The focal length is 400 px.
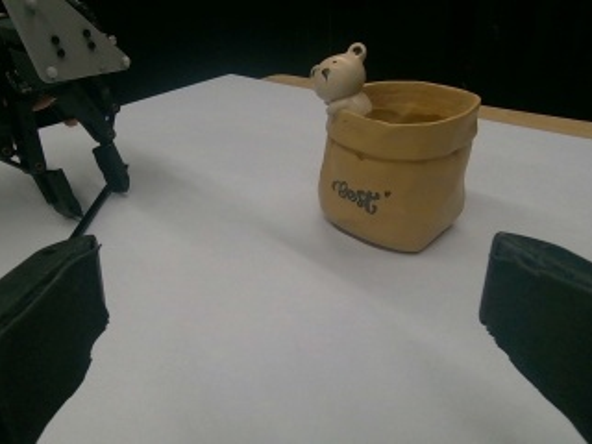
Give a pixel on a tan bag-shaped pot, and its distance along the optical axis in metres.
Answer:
[396, 167], 0.208 metres

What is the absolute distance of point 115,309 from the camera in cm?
21.0

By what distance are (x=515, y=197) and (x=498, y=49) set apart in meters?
1.455

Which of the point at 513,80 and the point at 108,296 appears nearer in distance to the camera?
the point at 108,296

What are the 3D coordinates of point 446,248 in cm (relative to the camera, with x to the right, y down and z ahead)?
(8.6, 1.5, 24.0)

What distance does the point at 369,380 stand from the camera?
16.9 centimetres

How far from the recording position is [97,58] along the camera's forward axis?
25.1cm

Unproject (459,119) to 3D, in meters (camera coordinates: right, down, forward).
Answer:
(0.076, -0.048, 0.196)

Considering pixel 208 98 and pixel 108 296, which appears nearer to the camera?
pixel 108 296

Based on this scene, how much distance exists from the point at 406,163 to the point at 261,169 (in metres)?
0.168

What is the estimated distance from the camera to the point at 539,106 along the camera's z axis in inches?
68.76

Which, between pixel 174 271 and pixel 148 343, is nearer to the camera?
pixel 148 343

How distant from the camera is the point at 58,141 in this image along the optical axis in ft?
1.463

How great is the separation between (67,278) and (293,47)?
1.418m

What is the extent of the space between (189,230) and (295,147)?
0.154 m

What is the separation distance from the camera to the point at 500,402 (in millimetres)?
159

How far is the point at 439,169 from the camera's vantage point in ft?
0.684

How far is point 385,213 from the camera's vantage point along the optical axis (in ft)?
0.735
